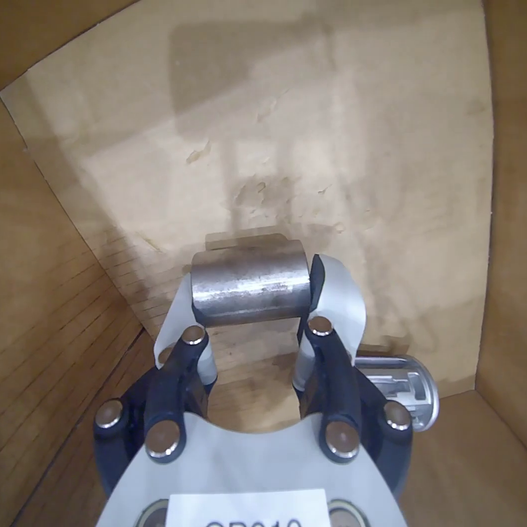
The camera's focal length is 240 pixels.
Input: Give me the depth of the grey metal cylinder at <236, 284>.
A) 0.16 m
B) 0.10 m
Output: B
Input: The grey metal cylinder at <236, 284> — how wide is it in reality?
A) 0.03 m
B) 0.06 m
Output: A
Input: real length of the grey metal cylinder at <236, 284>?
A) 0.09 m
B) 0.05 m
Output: B
